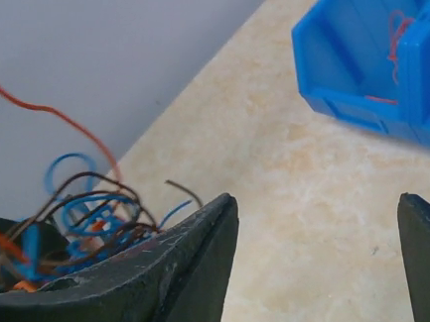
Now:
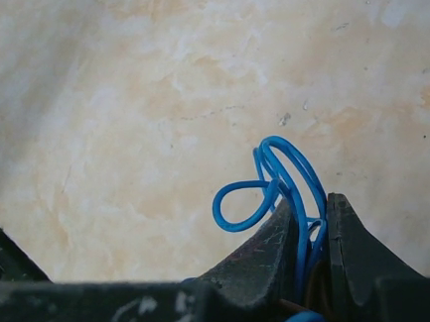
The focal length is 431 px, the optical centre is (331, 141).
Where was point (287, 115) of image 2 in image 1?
[376, 247]
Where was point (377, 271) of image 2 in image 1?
on the gripper
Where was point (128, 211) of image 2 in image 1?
[255, 304]
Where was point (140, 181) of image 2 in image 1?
[267, 283]
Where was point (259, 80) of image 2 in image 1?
[359, 222]
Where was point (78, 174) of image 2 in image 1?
hidden
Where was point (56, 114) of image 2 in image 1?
hidden
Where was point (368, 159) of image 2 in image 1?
out of view
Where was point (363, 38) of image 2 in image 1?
out of view
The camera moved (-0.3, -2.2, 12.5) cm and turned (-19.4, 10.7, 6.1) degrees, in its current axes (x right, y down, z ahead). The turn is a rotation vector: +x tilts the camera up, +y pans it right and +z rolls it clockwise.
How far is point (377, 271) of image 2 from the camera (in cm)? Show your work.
In image 1: it moves with the camera, so can't triangulate
Estimated depth ≈ 8.1 cm
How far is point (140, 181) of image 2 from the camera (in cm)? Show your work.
In image 1: (267, 283)
Lens distortion: small
Without the rotation = (267, 283) rotated by (19.4, -10.7, -6.1) degrees = (195, 145)
Shift in x = 195 - 140 = 55 px
Pixels from centre = 195 - 331 = -136 px
Depth = (focal length × move right - pixels from centre × move ahead) / shift = (431 × (-0.3) - (-136) × 12.5) / 55 = (-129.3 - (-1700)) / 55 = 1570.7 / 55 = 28.6 cm
